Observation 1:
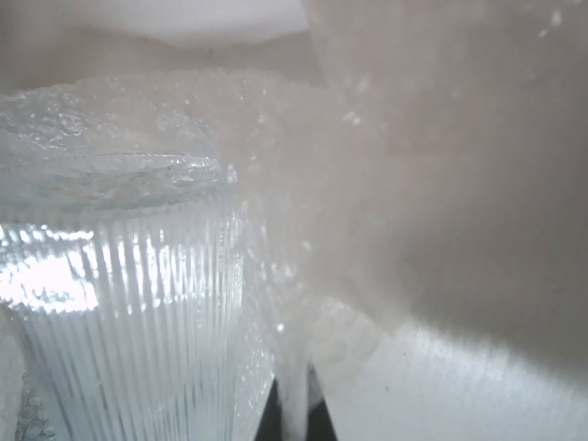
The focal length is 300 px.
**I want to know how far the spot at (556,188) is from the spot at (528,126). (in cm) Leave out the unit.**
1.8

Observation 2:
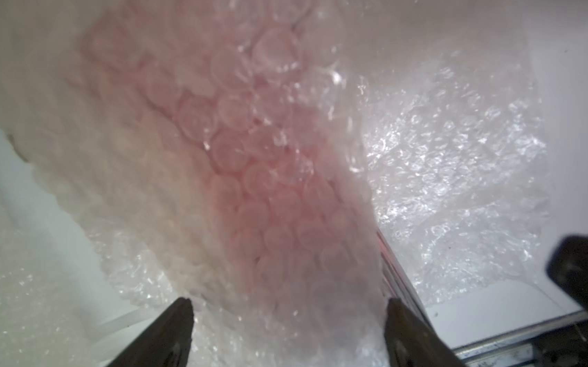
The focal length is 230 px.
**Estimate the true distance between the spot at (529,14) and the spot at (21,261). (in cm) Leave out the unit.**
39.6

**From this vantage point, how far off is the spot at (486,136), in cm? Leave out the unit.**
16.7

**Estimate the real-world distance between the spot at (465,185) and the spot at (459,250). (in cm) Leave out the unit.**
5.6

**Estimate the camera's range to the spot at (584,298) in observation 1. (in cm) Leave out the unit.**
8.5

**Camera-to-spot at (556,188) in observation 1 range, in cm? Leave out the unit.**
8.2

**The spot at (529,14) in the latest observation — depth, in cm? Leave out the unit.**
14.2

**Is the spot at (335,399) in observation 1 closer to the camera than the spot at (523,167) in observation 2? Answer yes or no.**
yes

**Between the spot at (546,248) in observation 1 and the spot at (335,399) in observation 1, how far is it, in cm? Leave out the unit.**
10.0

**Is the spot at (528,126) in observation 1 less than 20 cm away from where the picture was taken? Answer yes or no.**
yes

